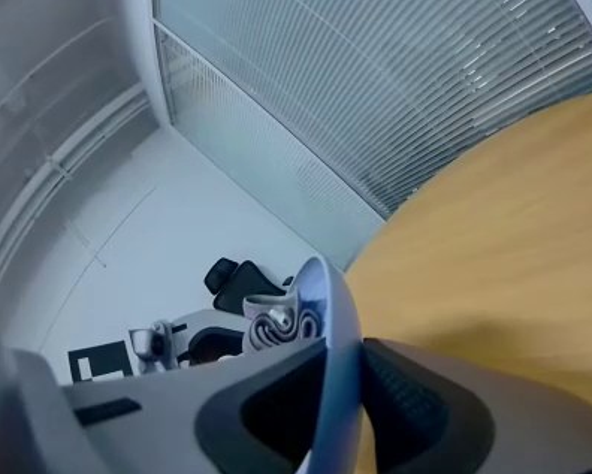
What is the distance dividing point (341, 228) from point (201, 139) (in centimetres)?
138.7

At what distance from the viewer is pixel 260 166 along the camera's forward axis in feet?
5.115

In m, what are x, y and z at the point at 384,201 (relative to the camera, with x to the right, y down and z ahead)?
(0.436, -0.181, 1.055)

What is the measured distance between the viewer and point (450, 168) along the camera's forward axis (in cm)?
55.1

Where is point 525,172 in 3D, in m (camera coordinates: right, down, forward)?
(0.397, -0.117, 0.261)

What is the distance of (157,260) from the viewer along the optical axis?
2060mm

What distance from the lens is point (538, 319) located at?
0.136 meters

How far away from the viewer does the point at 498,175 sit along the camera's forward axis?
0.327 meters

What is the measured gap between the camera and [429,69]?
1.540 ft

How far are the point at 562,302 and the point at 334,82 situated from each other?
0.876 meters

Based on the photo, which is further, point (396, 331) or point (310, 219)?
point (310, 219)

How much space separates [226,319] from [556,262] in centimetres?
37.4

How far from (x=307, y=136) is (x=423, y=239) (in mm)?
808

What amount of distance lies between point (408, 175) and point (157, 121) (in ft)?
8.184

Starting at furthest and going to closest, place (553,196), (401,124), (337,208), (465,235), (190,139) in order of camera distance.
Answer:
1. (190,139)
2. (337,208)
3. (401,124)
4. (465,235)
5. (553,196)

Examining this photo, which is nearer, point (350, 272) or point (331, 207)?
point (350, 272)

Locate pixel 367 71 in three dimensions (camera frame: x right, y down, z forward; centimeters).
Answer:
(20.0, -53.6, 60.1)

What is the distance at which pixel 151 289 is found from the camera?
6.641 feet

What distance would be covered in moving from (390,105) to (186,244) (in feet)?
6.666

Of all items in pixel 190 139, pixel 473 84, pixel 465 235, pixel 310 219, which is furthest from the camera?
pixel 190 139

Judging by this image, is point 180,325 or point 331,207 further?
point 331,207

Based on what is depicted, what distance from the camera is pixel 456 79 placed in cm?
43.8

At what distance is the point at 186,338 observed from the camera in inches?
8.51
